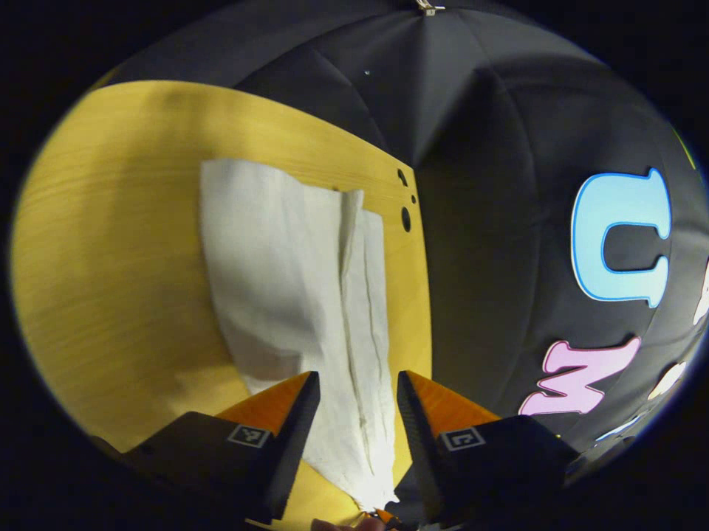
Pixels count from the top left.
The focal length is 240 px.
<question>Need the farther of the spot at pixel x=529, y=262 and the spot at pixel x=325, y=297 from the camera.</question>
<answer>spot at pixel x=529, y=262</answer>
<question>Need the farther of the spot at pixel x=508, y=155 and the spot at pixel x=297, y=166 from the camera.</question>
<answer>spot at pixel x=508, y=155</answer>
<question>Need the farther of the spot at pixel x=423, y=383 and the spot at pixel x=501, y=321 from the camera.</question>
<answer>spot at pixel x=501, y=321</answer>
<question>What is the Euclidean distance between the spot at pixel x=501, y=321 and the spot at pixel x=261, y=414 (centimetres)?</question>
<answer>56.6</answer>
